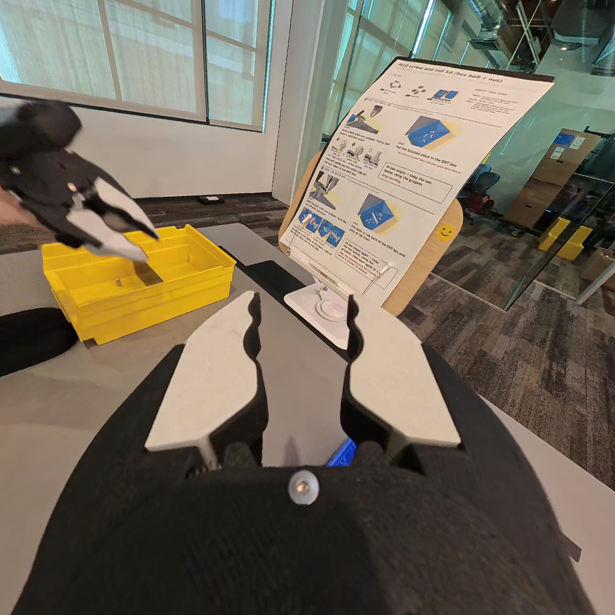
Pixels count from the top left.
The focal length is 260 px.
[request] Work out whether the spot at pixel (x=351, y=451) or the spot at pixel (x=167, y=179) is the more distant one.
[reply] the spot at pixel (x=167, y=179)
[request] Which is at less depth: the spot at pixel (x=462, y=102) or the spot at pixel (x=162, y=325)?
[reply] the spot at pixel (x=462, y=102)
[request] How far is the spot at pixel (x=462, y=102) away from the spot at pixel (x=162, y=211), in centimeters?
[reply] 287.1 cm
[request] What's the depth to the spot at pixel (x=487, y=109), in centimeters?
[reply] 39.6 cm
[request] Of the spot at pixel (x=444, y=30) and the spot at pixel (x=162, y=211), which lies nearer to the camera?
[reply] the spot at pixel (x=162, y=211)
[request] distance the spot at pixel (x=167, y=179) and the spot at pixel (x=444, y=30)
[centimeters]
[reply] 543.4 cm
